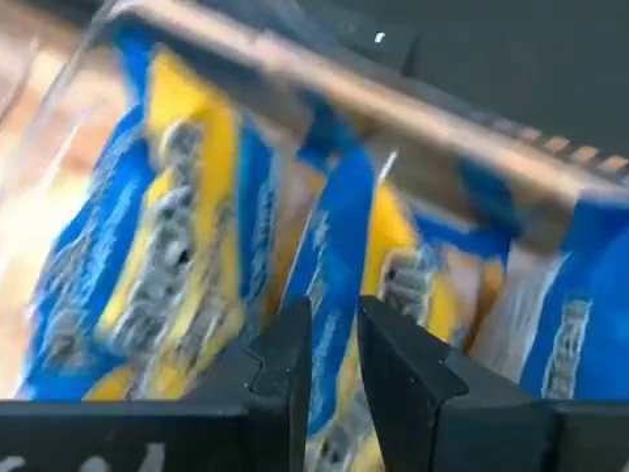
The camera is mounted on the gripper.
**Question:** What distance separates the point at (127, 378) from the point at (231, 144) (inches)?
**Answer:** About 2.7 inches apart.

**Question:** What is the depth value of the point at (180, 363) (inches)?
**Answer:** Close to 4.5 inches.

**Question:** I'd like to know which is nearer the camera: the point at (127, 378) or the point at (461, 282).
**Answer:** The point at (127, 378), it seems.

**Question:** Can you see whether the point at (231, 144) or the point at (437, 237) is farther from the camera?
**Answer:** The point at (437, 237), by depth.

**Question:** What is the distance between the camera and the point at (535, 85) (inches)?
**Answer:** About 7.8 inches.

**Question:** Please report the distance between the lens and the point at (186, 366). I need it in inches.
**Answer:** Roughly 4.5 inches from the viewpoint.

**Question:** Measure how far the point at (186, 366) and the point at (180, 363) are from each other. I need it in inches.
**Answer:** About 0.1 inches, straight-line.

